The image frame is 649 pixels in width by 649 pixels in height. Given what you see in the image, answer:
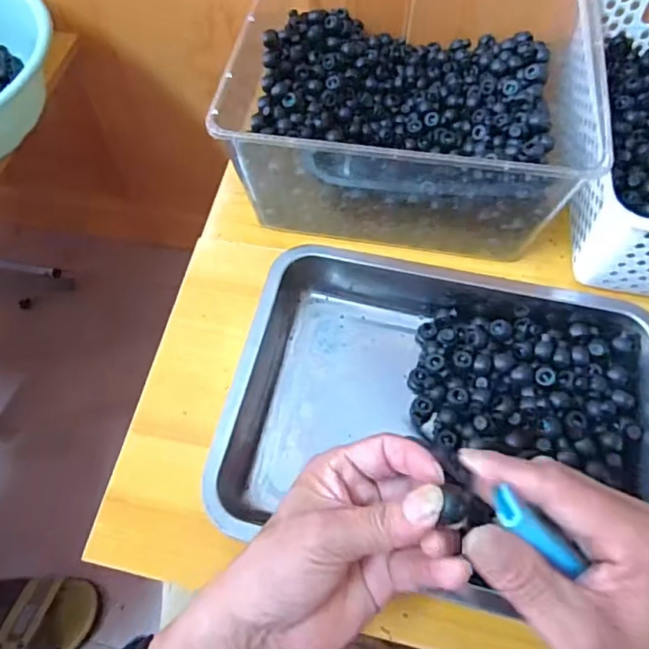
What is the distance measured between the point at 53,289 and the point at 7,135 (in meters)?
0.565

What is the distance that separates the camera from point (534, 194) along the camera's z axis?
0.480m

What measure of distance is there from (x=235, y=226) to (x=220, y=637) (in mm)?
369

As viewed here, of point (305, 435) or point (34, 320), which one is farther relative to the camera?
point (34, 320)

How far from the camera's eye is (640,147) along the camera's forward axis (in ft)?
1.788

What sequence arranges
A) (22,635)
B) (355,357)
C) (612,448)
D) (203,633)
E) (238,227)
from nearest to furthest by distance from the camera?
(203,633) → (612,448) → (355,357) → (238,227) → (22,635)

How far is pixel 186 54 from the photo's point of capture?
709 mm

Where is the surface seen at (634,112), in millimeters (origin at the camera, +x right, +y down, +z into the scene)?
(303, -210, 568)

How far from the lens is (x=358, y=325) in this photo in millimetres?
506

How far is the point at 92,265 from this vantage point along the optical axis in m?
1.115

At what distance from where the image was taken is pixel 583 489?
0.883 feet

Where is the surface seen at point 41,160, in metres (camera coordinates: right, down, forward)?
(-0.522, -0.302, 0.984)

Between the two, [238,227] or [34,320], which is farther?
[34,320]

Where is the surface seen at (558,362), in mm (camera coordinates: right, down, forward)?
(182, 28, 461)

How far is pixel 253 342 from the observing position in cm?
44.6

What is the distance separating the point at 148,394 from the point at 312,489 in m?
0.215

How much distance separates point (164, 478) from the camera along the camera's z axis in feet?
1.482

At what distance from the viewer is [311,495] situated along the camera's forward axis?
31.1cm

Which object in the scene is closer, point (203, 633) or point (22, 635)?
point (203, 633)

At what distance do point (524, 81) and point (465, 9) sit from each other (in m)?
0.113

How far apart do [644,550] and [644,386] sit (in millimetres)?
227

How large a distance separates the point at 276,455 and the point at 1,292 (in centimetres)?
87.8

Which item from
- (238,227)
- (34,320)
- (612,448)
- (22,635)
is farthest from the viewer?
(34,320)
